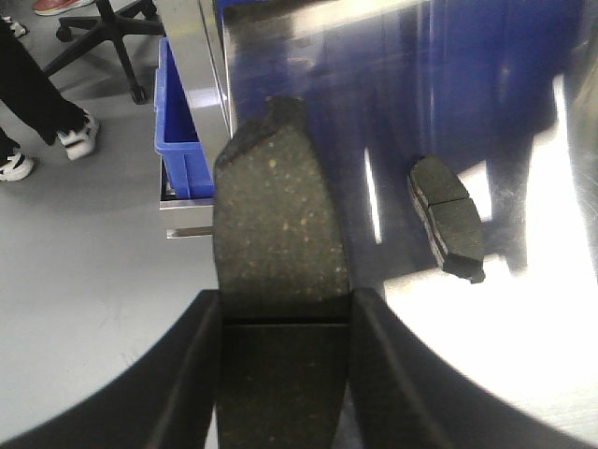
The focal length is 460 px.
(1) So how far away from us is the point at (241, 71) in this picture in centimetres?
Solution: Approx. 49.4 centimeters
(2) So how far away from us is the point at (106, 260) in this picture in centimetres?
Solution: Approx. 132.0 centimeters
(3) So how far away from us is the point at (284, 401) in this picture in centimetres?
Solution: Approx. 11.6 centimeters
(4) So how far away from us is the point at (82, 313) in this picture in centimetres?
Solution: Approx. 122.7 centimeters
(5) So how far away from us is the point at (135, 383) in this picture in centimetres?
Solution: Approx. 7.5 centimeters
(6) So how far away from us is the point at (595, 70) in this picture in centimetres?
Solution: Approx. 45.0 centimeters
